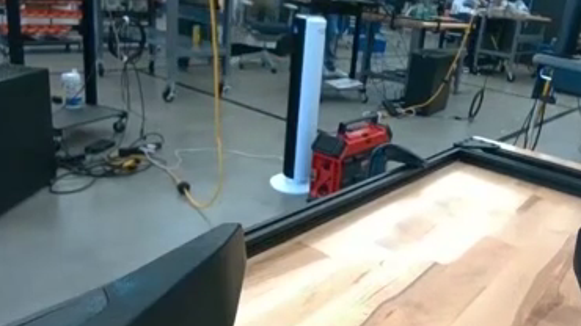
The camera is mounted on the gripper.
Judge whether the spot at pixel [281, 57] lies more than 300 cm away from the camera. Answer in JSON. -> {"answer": true}
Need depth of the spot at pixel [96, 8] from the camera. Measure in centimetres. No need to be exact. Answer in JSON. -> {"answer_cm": 318}
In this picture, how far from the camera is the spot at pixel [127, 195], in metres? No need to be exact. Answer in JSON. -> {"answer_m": 2.53}
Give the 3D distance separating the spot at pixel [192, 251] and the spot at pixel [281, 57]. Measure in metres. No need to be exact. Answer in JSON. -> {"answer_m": 5.40}
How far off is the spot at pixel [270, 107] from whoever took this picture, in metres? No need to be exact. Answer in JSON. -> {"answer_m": 4.13}
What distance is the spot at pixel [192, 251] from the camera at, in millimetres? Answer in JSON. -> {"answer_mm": 92}
